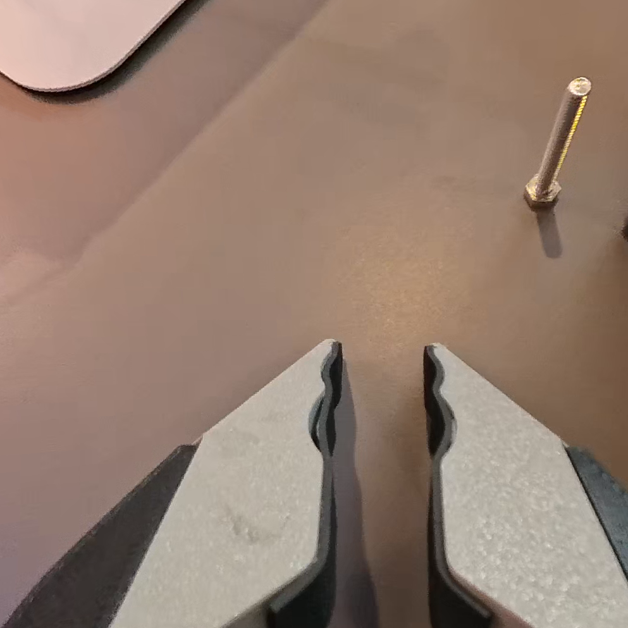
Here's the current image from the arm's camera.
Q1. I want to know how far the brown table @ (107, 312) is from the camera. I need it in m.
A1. 0.182 m

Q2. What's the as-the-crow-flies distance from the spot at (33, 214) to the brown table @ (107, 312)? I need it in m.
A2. 0.050 m

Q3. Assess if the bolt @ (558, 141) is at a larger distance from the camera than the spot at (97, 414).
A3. nope

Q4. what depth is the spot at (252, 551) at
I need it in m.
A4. 0.072 m

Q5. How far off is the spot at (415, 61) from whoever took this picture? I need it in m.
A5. 0.198 m

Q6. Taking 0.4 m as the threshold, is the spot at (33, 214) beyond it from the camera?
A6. nope

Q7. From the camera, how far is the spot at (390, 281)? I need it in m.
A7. 0.166 m

